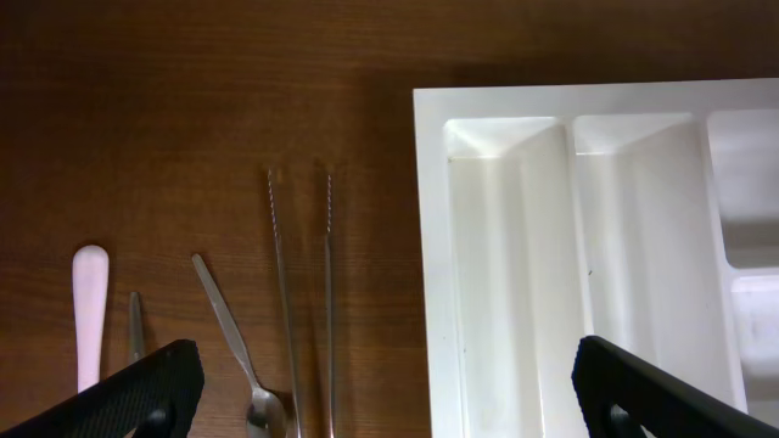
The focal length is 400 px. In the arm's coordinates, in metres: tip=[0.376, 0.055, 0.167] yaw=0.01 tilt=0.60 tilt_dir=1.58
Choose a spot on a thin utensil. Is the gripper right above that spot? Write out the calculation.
Thin utensil: pixel (276, 237)
Spot straight below the gripper: (388, 306)
Error right in the picture ≈ -0.077 m
Error up in the picture ≈ 0.046 m
Picture right, in the arm's axes = (cos(yaw), sin(yaw)) = (cos(0.01), sin(0.01)) = (1.000, 0.010)
Picture up, in the arm's axes = (-sin(yaw), cos(yaw)) = (-0.010, 1.000)
Move = error right × picture right + error up × picture up = -0.077 × (1.000, 0.010) + 0.046 × (-0.010, 1.000) = (-0.077, 0.045) m
Target = tip + move = (0.376, 0.055) + (-0.077, 0.045) = (0.299, 0.100) m
Distance to move = √((-0.077)² + 0.045²) = 0.089 m
Lined up (within 0.02 m)? 0.089 ≥ 0.02, so no
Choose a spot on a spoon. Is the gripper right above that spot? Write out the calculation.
Spoon: pixel (265, 415)
Spot straight below the gripper: (388, 306)
Error right in the picture ≈ -0.079 m
Error up in the picture ≈ -0.071 m
Picture right, in the arm's axes = (cos(yaw), sin(yaw)) = (cos(0.01), sin(0.01)) = (1.000, 0.010)
Picture up, in the arm's axes = (-sin(yaw), cos(yaw)) = (-0.010, 1.000)
Move = error right × picture right + error up × picture up = -0.079 × (1.000, 0.010) + (-0.071) × (-0.010, 1.000) = (-0.078, -0.072) m
Target = tip + move = (0.376, 0.055) + (-0.078, -0.072) = (0.298, -0.017) m
Distance to move = √((-0.078)² + (-0.072)²) = 0.106 m
Lined up (within 0.02 m)? 0.106 ≥ 0.02, so no
